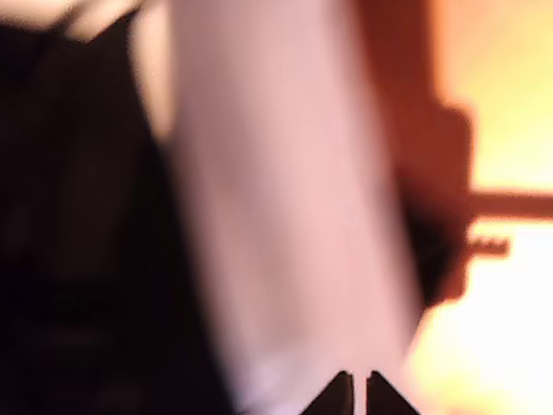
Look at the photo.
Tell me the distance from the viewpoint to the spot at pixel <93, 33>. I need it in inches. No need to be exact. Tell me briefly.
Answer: The spot at pixel <93, 33> sits 10 inches from the camera.
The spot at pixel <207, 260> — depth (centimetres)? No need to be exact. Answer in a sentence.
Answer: The range from the camera to the spot at pixel <207, 260> is 25 centimetres.
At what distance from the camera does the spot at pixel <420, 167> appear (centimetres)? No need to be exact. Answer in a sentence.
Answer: The camera sees the spot at pixel <420, 167> at a depth of 23 centimetres.
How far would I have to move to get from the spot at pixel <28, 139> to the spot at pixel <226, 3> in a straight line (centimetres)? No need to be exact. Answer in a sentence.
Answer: Measured point to point, the spot at pixel <28, 139> and the spot at pixel <226, 3> are 9 centimetres apart.
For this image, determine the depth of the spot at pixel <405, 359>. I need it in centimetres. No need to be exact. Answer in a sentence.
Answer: In camera coordinates, the spot at pixel <405, 359> has a depth of 24 centimetres.
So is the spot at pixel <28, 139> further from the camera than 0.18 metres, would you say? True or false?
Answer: true
